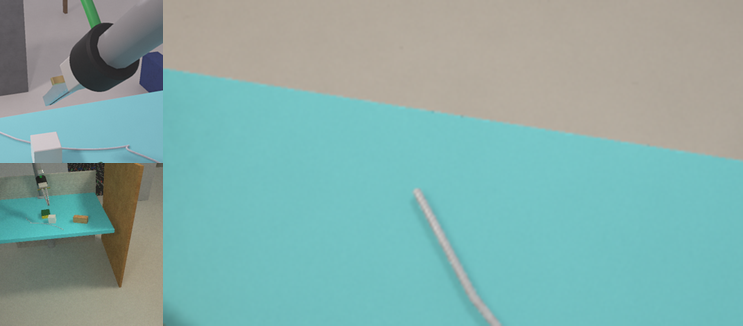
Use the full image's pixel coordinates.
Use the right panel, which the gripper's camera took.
### Taking depth into account, what's the distance between the spot at pixel <193, 16> and the spot at pixel <624, 180> (inches)? Digits only.
43.7

### Is the camera closer to the spot at pixel <530, 30> than to the spot at pixel <384, 298>?
No.

### Report the depth value at the spot at pixel <193, 16>. Answer in inches. Digits only.
52.1

### Where along the depth axis is the spot at pixel <413, 240>, counting from the camera (inches)? Digits only.
14.0

### How far back from the lens is the spot at pixel <619, 14> (inches)? Digits only.
48.1

